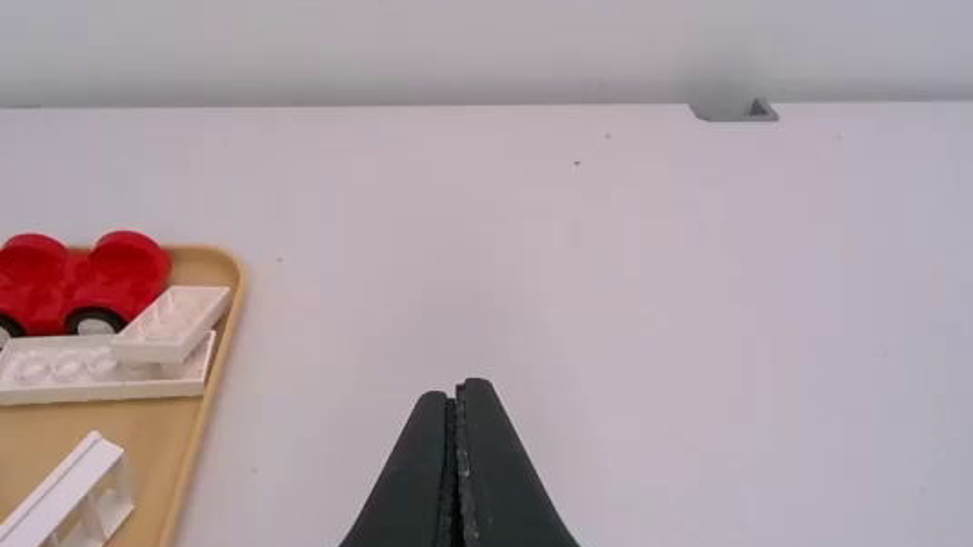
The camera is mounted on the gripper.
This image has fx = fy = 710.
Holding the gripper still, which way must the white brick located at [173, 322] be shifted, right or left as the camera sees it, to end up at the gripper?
right

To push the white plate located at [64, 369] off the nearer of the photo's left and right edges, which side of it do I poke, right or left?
right

